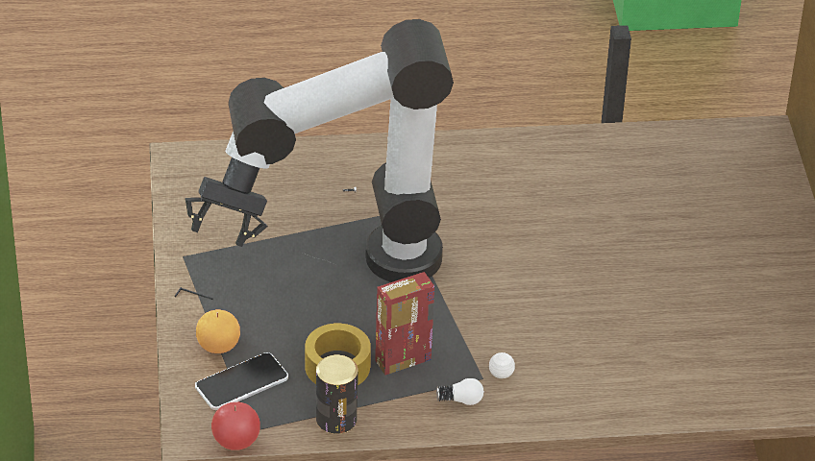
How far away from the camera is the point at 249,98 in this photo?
427.9 centimetres

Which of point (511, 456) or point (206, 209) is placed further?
point (511, 456)

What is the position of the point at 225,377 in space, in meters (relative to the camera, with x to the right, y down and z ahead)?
(-0.298, 0.242, 4.218)

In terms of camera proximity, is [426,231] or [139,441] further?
[139,441]

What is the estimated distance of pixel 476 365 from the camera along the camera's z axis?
4.267 meters

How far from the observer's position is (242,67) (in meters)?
6.017

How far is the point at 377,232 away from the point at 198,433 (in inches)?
20.84

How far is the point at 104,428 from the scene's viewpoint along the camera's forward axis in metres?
5.161

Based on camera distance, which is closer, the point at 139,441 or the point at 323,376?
the point at 323,376

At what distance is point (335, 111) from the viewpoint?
421.3 centimetres

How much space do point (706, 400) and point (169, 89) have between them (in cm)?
210.5

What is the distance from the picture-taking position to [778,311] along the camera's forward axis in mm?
4382

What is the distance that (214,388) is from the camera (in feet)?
13.780

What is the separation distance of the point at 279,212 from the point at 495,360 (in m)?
0.541

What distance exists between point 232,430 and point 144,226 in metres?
1.601

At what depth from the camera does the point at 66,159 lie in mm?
5760

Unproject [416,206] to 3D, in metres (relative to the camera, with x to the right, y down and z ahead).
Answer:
(0.015, -0.039, 4.298)
